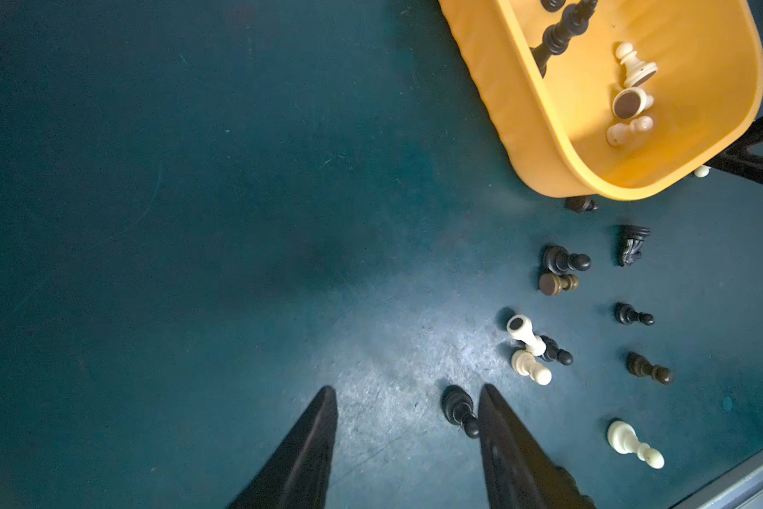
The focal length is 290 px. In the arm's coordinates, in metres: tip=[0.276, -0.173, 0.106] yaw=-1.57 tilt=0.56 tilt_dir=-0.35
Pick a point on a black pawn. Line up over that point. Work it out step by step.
Black pawn: pixel (627, 315)
Going straight down, the gripper lands at: (375, 336)
Gap right in the image ≈ 0.195 m
Gap up in the image ≈ 0.006 m
Image right, in the arm's axes = (cos(yaw), sin(yaw)) = (cos(-1.57), sin(-1.57)) = (0.001, -1.000)
Image up, in the arm's axes = (-sin(yaw), cos(yaw)) = (1.000, 0.001)
Move = gap right × image right + gap up × image up = 0.195 × (0.001, -1.000) + 0.006 × (1.000, 0.001) = (0.006, -0.195) m
Goal = tip + move = (0.276, -0.173) + (0.006, -0.195) = (0.282, -0.368) m
Distance to move = √(0.006² + (-0.195)²) = 0.195 m
Lined up before moving (within 0.02 m)? 0.195 ≥ 0.02, so no
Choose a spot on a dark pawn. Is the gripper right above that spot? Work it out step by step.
Dark pawn: pixel (638, 365)
Going straight down, the gripper lands at: (375, 336)
Gap right in the image ≈ 0.203 m
Gap up in the image ≈ -0.030 m
Image right, in the arm's axes = (cos(yaw), sin(yaw)) = (cos(-1.57), sin(-1.57)) = (0.001, -1.000)
Image up, in the arm's axes = (-sin(yaw), cos(yaw)) = (1.000, 0.001)
Move = gap right × image right + gap up × image up = 0.203 × (0.001, -1.000) + (-0.030) × (1.000, 0.001) = (-0.030, -0.203) m
Goal = tip + move = (0.276, -0.173) + (-0.030, -0.203) = (0.246, -0.376) m
Distance to move = √((-0.030)² + (-0.203)²) = 0.205 m
Lined up (within 0.02 m)? 0.205 ≥ 0.02, so no
